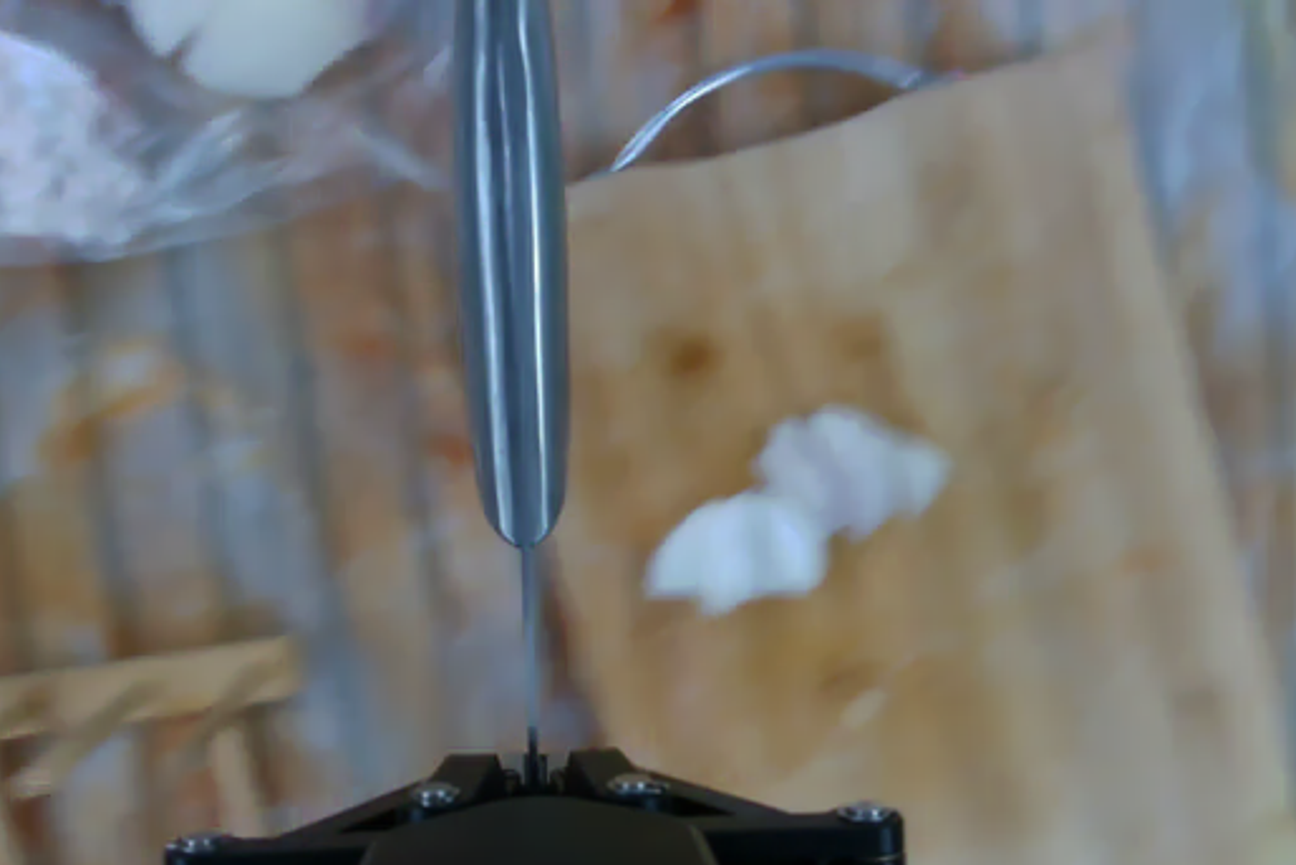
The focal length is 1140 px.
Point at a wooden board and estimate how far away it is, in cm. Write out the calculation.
Location: (891, 266)
Edge pixels: (574, 633), (1214, 472)
Span in the image = sqrt((1214 - 574)^2 + (633 - 472)^2) = 660 px
Real span ≈ 23.8 cm
Distance from the camera = focal length * real span / span in the image = 1140 * 23.8 / 660 = 41.1 cm
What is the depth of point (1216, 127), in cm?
41.5
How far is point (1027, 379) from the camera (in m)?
0.407
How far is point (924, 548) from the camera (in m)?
0.413
